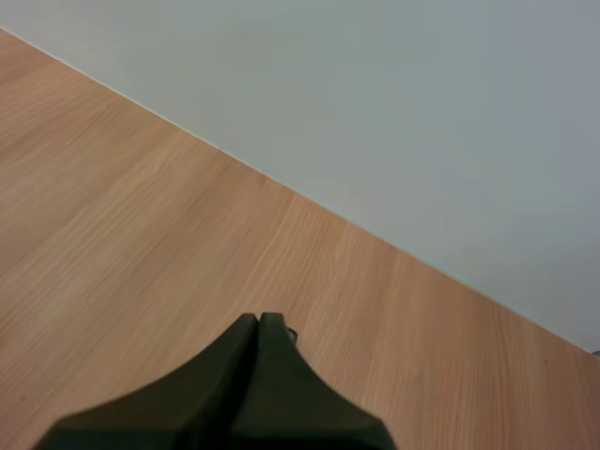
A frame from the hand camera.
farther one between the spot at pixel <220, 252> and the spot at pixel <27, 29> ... The spot at pixel <27, 29>.
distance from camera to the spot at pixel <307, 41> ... 36 cm.
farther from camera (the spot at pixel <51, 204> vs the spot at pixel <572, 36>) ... The spot at pixel <51, 204>.
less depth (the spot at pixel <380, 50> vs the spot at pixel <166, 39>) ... The spot at pixel <380, 50>.
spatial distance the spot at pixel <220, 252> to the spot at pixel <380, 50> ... 27 cm.
